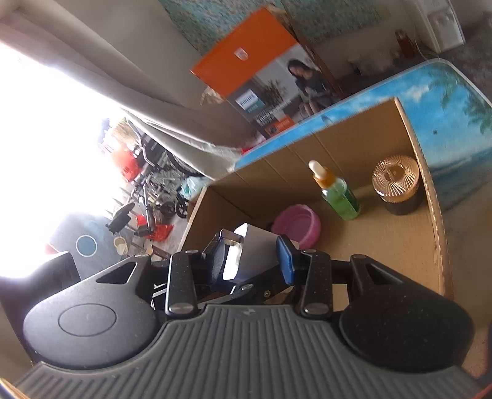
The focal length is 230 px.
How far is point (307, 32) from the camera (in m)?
1.216
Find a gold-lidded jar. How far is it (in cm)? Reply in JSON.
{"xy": [396, 187], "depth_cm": 20.6}
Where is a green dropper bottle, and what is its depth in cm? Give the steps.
Position in the image: (338, 193)
Endpoints: (322, 196), (345, 181)
Size in pixels = sqrt((345 - 322)^2 + (196 - 181)^2) = 27 px
Real size: about 3.1 cm
Depth = focal length * real size / size in pixels = 230 * 3.1 / 27 = 26.4 cm
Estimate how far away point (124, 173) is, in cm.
186.2
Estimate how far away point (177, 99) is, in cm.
127.2
